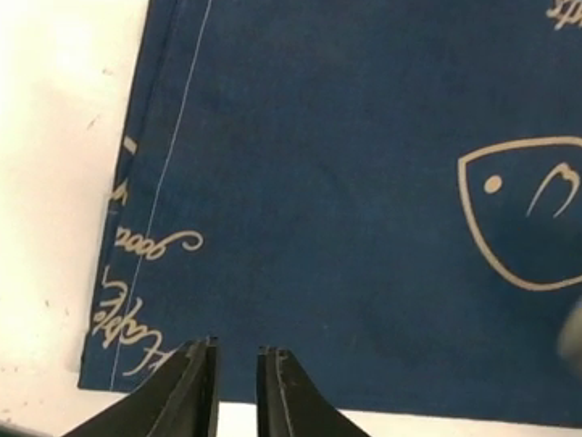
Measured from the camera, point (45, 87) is 31 centimeters away.
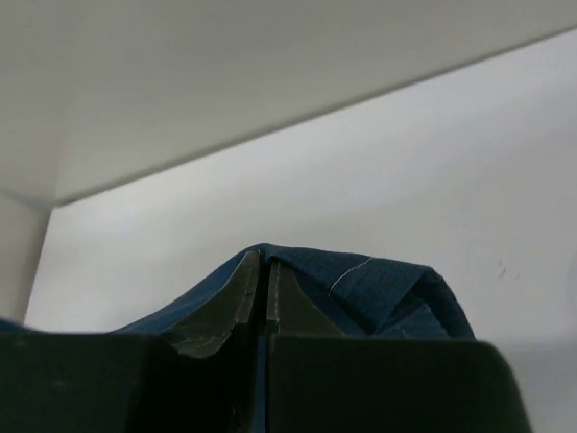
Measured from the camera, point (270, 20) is 49 centimeters away.
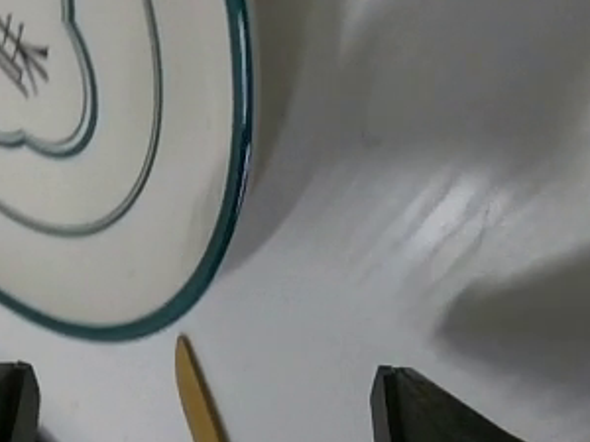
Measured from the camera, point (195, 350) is 21 centimeters away.
